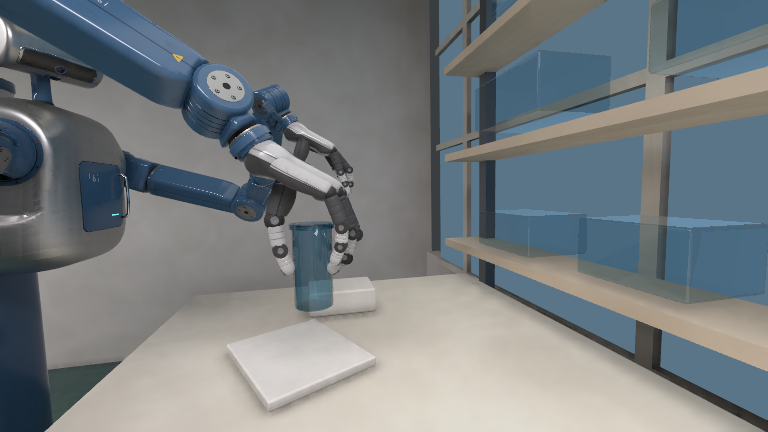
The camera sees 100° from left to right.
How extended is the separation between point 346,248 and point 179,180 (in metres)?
0.932

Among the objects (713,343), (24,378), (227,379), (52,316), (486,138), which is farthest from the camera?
(52,316)

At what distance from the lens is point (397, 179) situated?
2.841 metres

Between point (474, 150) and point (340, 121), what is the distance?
168.5 centimetres

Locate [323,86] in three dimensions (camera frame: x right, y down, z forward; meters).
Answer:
(-0.493, -1.056, 2.646)

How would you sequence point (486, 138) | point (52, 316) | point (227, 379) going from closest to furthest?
point (227, 379) < point (486, 138) < point (52, 316)

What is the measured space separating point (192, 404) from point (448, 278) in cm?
106.7

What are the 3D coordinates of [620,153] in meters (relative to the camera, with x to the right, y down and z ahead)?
(0.732, -0.194, 1.005)

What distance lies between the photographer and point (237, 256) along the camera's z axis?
2.594m

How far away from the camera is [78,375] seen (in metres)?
2.278

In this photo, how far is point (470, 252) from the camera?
52.35 inches

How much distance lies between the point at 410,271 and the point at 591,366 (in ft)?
7.295

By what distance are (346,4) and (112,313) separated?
300.5 centimetres

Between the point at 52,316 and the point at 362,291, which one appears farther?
the point at 52,316

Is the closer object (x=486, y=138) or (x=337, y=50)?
(x=486, y=138)

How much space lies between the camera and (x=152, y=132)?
2.401 meters

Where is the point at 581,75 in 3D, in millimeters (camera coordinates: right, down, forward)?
(691, -492, 1136)

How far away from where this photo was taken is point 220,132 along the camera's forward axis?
0.472 m

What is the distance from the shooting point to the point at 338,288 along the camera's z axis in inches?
42.34

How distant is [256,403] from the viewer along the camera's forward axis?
620 millimetres

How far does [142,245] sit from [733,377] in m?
3.126

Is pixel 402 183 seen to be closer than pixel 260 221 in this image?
No

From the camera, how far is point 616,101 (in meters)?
1.011
